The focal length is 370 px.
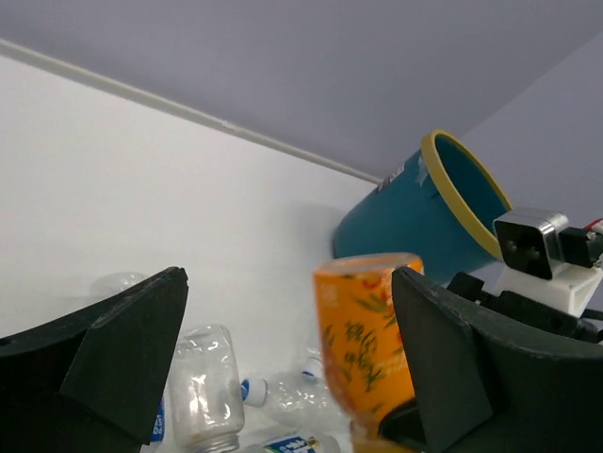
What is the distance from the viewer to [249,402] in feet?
1.38

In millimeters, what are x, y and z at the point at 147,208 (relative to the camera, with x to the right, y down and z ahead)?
(-215, -33, 503)

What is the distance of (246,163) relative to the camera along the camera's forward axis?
687mm

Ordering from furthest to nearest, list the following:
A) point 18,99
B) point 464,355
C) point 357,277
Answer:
point 18,99 → point 357,277 → point 464,355

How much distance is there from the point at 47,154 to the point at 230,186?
262 millimetres

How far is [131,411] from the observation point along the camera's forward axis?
0.10 metres

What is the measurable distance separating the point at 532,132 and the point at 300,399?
768 millimetres

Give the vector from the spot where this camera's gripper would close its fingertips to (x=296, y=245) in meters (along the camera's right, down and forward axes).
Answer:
(-0.008, 0.009, 0.510)

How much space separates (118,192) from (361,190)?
1.918 ft

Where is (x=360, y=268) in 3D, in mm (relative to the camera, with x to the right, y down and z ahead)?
(29, 19, 192)

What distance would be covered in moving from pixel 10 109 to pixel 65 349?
0.52 meters

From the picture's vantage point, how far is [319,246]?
70.1 cm

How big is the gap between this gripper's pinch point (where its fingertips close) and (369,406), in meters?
0.09

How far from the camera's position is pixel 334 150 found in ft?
2.93

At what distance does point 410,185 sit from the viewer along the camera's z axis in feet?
1.87

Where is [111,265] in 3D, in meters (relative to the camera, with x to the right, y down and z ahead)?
(-0.227, 0.040, 0.433)

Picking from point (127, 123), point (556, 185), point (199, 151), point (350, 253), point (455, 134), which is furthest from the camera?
point (455, 134)

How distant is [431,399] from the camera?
0.345ft

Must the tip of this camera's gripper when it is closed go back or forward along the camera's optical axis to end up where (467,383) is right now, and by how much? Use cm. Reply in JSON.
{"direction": "back", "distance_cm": 6.8}

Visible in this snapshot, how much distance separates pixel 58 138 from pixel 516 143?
891mm

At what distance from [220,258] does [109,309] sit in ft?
1.47

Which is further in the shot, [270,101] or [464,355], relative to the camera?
[270,101]

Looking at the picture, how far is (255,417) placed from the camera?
450mm

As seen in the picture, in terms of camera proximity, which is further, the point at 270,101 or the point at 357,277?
the point at 270,101

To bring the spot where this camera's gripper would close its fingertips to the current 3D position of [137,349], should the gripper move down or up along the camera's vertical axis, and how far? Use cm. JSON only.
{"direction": "down", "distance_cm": 1.8}

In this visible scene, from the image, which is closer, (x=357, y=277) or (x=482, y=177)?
(x=357, y=277)

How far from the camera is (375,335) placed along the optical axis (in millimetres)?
185
